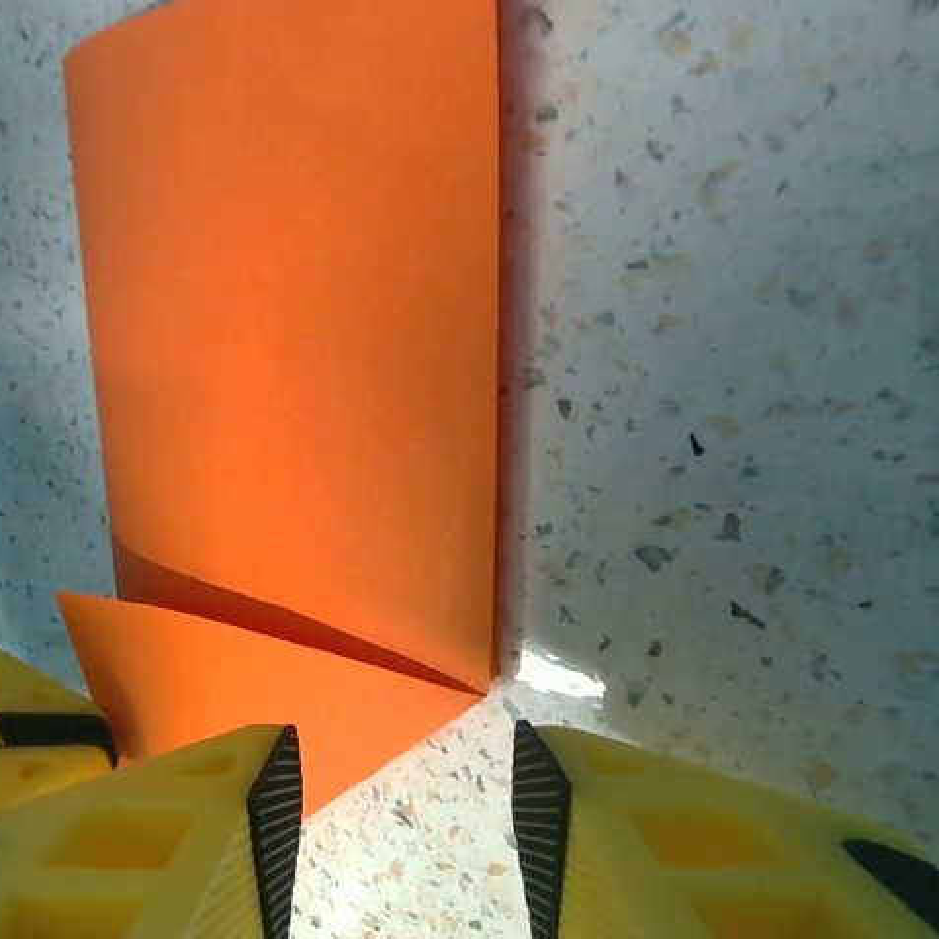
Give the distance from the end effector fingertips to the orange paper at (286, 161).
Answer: 8.7 cm
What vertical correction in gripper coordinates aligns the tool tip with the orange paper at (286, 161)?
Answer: up by 6.4 cm
